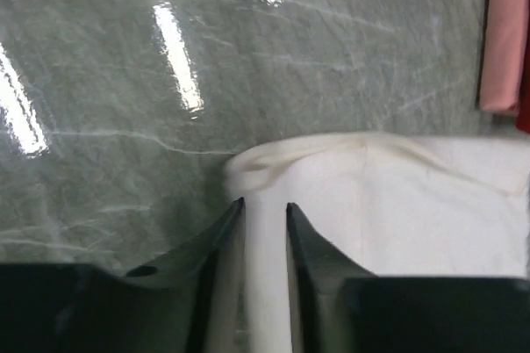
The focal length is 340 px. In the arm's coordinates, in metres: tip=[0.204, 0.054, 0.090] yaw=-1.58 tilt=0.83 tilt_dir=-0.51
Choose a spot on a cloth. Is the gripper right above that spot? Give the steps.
Cloth: at (507, 6)
Where the gripper would land: (211, 175)
Gap right in the image ≈ 0.245 m
Gap up in the image ≈ 0.128 m
Image right, in the arm's axes = (cos(yaw), sin(yaw)) = (cos(-1.58), sin(-1.58)) = (-0.009, -1.000)
Image up, in the arm's axes = (-sin(yaw), cos(yaw)) = (1.000, -0.009)
Move = gap right * image right + gap up * image up = 0.245 * (-0.009, -1.000) + 0.128 * (1.000, -0.009) = (0.126, -0.246) m
New position = tip + move = (0.204, 0.054) + (0.126, -0.246) = (0.330, -0.192) m
Distance to move = sqrt(0.126^2 + (-0.246)^2) = 0.276 m
Lined up (within 0.02 m)? 0.276 >= 0.02, so no
